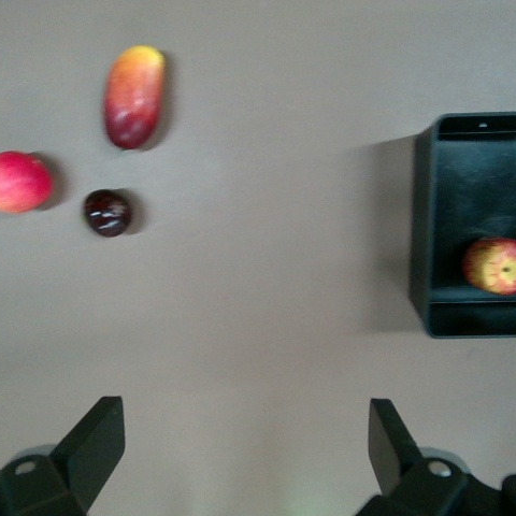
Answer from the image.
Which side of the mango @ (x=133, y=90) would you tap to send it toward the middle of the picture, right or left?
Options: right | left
left
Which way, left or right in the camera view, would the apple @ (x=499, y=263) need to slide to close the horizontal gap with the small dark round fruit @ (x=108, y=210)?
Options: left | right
left
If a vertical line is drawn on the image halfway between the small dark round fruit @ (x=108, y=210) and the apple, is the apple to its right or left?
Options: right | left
right
